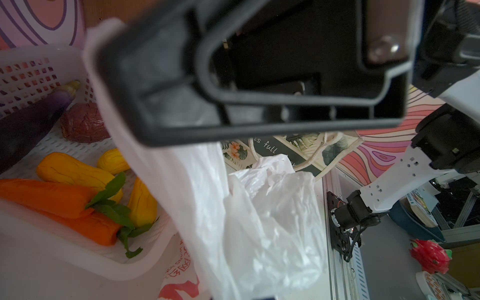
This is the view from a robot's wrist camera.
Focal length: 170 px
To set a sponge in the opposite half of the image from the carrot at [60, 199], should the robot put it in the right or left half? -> right
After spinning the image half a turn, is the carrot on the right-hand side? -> yes
